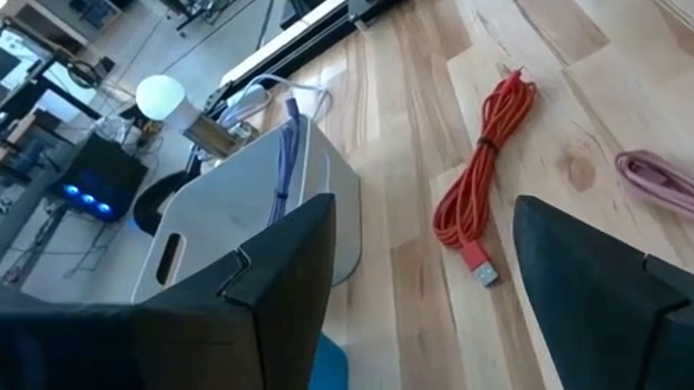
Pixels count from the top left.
the blue bin at <331, 357> distance (gripper tips)	24.1 cm
the white bin at <219, 207> distance (gripper tips)	41.6 cm
